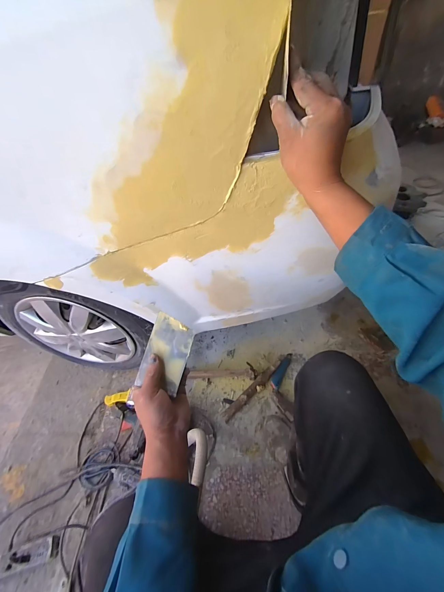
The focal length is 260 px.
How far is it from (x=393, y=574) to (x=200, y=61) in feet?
1.78

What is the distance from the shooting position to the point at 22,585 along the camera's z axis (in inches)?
27.61

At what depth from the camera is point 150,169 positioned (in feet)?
1.29

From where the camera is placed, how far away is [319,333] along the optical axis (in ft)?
3.62

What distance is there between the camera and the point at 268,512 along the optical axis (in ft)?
2.46

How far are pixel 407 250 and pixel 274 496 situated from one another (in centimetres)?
81.9

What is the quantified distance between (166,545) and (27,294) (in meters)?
0.71

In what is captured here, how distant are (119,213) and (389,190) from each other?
0.51 meters

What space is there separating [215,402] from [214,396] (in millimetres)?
24

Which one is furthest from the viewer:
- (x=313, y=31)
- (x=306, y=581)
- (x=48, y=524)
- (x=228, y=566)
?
(x=48, y=524)

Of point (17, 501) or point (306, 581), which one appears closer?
point (306, 581)

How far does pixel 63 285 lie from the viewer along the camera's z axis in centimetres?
57.0

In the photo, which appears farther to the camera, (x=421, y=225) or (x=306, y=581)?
(x=421, y=225)

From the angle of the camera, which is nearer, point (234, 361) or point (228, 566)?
point (228, 566)

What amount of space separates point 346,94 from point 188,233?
0.48 m

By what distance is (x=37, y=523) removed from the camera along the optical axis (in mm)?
786

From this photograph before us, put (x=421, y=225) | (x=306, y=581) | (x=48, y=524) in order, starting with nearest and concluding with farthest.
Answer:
(x=306, y=581), (x=48, y=524), (x=421, y=225)

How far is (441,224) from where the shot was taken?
59.13 inches

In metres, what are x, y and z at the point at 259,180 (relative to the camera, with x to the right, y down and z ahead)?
(0.061, -0.187, 0.414)

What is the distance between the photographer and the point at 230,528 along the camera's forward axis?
735mm

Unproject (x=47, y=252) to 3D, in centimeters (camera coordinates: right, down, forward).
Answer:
(-36.4, -9.1, 53.4)

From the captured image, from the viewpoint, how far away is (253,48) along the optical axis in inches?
12.07

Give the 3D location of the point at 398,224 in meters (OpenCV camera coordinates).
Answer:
(0.206, -0.084, 0.299)
